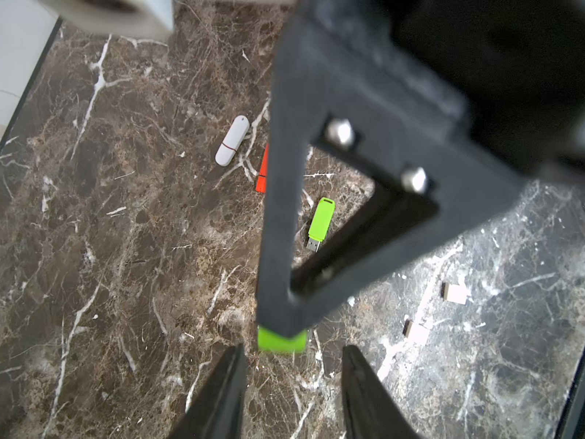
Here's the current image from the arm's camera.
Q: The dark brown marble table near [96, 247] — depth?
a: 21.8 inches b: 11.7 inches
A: b
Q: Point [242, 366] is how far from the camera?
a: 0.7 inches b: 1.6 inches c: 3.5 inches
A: c
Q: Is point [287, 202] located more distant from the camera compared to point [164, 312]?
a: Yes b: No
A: b
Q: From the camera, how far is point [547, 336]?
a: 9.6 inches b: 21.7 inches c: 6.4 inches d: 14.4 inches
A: a
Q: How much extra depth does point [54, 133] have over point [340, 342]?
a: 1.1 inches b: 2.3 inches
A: b
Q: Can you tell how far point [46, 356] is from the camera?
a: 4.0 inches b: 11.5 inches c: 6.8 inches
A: b
